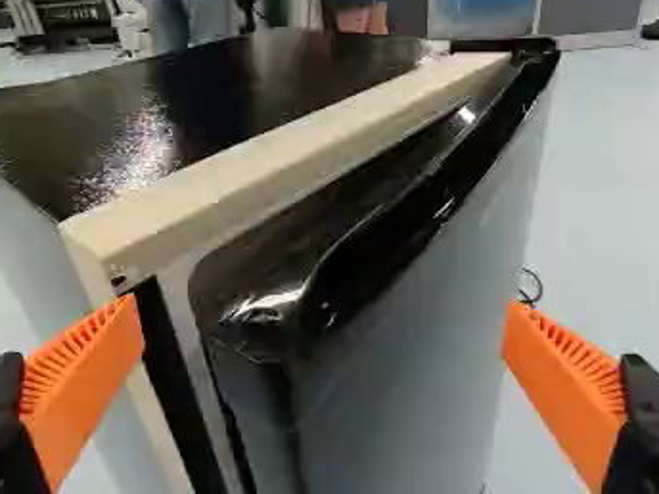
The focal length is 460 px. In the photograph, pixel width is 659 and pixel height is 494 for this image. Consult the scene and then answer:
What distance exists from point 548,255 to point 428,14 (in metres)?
2.67

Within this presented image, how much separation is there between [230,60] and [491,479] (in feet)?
2.85

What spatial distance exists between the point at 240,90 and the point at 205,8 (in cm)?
163.7

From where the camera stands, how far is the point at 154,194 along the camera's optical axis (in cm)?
24.6

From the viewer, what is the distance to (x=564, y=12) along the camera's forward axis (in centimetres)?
347.7

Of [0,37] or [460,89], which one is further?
[0,37]

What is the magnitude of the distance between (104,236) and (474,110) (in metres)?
0.30

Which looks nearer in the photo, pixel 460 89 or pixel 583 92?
pixel 460 89

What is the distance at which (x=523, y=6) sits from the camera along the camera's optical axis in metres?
3.43

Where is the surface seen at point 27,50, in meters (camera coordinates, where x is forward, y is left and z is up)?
(5.211, 3.581, 2.324)

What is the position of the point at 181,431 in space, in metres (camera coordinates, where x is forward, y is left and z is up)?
(0.276, 0.086, -0.106)

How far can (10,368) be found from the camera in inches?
5.06

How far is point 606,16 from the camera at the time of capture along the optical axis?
351.5 centimetres

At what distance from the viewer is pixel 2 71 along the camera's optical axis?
443.0 centimetres

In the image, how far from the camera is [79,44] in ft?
17.62

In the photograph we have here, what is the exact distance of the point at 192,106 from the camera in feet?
1.23

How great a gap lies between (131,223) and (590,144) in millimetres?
2409

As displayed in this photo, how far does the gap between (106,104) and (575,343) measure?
40.1 cm

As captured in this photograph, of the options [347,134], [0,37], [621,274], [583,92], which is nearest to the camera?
[347,134]

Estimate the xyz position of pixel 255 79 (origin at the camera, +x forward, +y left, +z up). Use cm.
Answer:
(43.4, 7.3, 16.3)

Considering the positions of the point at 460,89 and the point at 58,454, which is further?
the point at 460,89

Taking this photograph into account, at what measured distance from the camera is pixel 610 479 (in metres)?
0.12

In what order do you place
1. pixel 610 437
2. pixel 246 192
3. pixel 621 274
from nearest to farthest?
pixel 610 437
pixel 246 192
pixel 621 274
